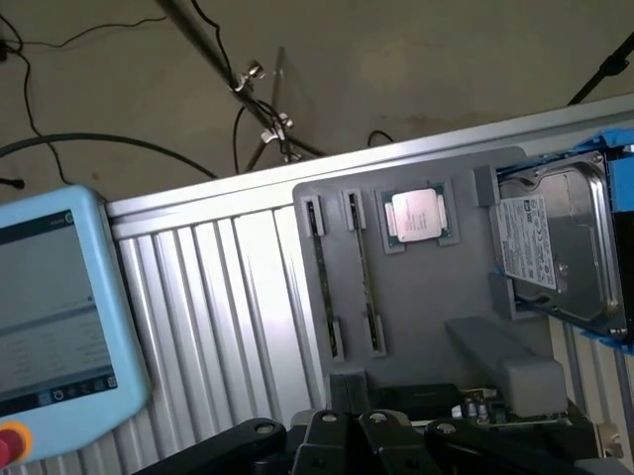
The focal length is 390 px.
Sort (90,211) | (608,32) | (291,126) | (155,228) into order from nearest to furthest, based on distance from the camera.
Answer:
(90,211) → (155,228) → (291,126) → (608,32)

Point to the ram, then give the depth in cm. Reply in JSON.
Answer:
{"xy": [366, 272], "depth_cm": 34.5}

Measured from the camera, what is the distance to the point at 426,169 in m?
0.34

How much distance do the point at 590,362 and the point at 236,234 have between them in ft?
1.13

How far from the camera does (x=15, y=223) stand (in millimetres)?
341

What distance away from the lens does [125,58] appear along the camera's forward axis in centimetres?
120.2

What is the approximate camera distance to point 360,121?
1168 mm

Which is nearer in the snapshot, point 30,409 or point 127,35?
point 30,409

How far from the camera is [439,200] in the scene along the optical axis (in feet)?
1.09

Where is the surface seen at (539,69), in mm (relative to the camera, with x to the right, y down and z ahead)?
(656, -507, 1134)

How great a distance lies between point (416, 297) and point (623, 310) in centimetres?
16.7

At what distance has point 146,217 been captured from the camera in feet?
1.21

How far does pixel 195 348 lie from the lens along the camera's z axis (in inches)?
14.62

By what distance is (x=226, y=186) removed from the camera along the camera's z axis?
1.193ft

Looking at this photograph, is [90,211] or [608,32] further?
[608,32]

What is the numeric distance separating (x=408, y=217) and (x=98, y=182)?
118.6cm

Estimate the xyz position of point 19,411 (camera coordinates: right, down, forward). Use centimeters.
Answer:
(-26.5, 15.1, 34.5)

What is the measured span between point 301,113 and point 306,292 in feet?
3.04
